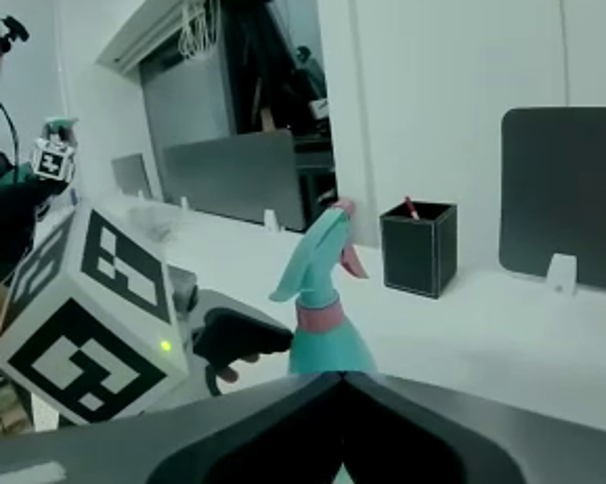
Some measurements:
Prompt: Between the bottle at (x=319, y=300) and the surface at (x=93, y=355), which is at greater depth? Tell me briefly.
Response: The bottle at (x=319, y=300) lies farther out.

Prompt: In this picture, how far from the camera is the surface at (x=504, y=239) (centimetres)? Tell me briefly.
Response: Roughly 39.4 cm from the viewpoint.

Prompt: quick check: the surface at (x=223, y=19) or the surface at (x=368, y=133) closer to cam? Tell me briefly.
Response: Looks like the surface at (x=368, y=133).

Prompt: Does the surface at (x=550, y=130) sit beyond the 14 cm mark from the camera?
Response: Yes.

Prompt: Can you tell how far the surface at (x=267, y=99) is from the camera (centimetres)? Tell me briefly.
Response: 145.7 cm or so.

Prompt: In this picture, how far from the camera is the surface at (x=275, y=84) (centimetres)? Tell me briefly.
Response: It's about 145.8 cm away.

